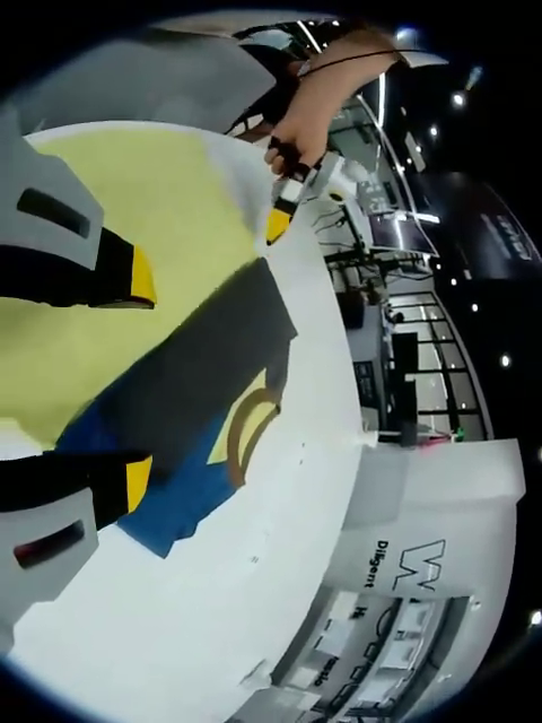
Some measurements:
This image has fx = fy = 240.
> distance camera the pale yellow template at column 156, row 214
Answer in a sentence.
From the lens, the pale yellow template at column 156, row 214 is about 18.4 cm away.
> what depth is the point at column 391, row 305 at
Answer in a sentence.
The point at column 391, row 305 is at a depth of 512.6 cm.
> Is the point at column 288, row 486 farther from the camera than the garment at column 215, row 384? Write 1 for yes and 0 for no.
1
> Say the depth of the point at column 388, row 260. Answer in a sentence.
As far as I can tell, the point at column 388, row 260 is 253.8 cm from the camera.
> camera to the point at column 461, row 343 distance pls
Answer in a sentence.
The camera is separated from the point at column 461, row 343 by 364.7 cm.
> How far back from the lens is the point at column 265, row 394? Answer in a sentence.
The distance between the lens and the point at column 265, row 394 is 32.7 cm.
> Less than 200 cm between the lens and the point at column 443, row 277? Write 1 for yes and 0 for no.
0
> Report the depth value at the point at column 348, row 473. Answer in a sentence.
The z-distance from the camera to the point at column 348, row 473 is 77.5 cm.
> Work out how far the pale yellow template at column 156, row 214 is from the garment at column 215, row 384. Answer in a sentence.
The pale yellow template at column 156, row 214 and the garment at column 215, row 384 are 19.0 cm apart.
